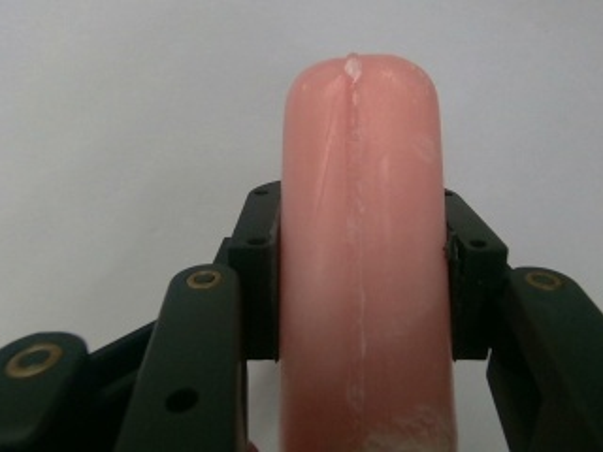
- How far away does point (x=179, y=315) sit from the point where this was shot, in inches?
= 2.6
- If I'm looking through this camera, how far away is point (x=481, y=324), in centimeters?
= 7.5
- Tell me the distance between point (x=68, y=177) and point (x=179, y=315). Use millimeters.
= 103
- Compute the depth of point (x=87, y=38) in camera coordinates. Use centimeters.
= 15.6
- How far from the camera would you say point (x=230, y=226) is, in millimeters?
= 140
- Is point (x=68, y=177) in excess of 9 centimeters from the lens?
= Yes.
